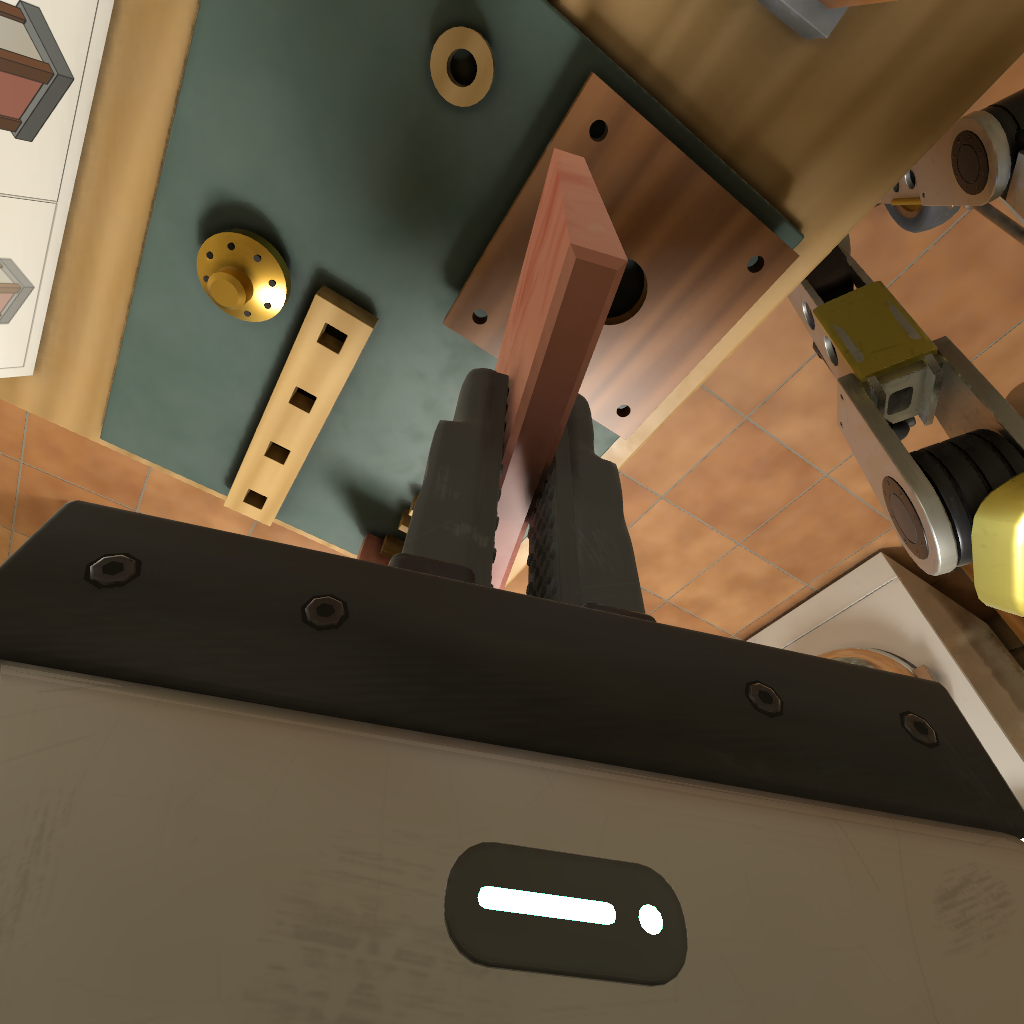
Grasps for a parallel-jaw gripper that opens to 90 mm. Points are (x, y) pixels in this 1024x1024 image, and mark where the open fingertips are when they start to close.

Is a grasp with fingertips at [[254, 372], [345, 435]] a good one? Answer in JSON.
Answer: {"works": true}

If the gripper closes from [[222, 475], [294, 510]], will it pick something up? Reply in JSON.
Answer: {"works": false, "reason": "off_balance"}

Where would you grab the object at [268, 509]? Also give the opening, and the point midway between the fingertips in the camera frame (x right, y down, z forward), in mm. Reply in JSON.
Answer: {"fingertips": [[255, 396], [334, 437]], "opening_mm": 62, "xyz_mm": [-164, -72, 433]}

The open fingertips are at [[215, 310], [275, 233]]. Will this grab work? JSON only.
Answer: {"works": true}

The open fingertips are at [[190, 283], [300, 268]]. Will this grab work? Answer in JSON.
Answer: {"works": true}

